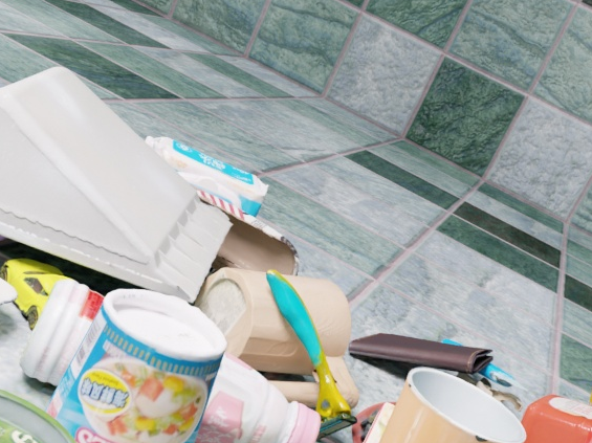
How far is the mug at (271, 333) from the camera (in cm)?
77.5
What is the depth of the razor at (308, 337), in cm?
72.4
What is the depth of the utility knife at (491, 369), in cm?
97.7
